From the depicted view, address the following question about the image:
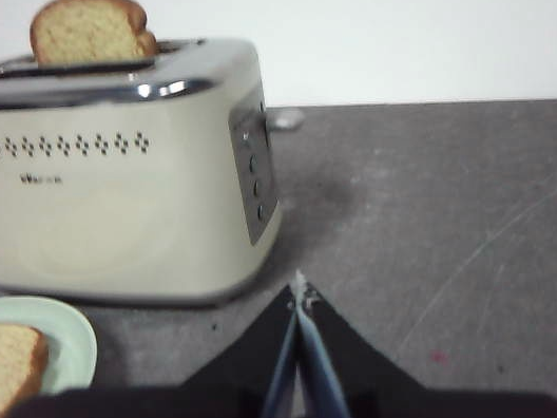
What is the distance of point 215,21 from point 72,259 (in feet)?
1.743

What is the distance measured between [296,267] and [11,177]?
22.6cm

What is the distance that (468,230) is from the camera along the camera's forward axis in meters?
0.427

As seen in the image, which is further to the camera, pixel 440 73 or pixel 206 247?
pixel 440 73

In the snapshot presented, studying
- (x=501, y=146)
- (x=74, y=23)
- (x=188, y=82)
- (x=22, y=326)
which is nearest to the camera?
(x=188, y=82)

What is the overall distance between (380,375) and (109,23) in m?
0.374

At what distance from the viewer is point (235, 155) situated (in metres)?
0.331

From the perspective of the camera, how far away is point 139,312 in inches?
15.21

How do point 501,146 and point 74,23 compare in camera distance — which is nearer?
point 74,23

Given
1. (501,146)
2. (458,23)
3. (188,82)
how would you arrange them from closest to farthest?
(188,82) → (501,146) → (458,23)

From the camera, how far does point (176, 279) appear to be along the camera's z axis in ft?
1.166

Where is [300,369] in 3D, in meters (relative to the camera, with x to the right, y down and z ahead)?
(0.005, 0.040, 0.120)

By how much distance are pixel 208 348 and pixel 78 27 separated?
0.270 m

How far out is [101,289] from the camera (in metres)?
0.377

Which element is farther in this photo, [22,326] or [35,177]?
[22,326]

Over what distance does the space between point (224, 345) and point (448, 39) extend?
57.4 centimetres

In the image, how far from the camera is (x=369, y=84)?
2.493 ft

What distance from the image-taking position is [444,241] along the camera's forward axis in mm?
419

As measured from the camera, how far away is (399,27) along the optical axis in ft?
2.311

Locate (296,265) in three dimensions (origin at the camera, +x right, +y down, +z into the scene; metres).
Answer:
(0.016, 0.050, 0.416)

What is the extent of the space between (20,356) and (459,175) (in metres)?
0.444

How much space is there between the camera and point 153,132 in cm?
29.7

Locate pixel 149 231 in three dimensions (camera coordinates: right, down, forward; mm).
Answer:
(-90, 16, 337)
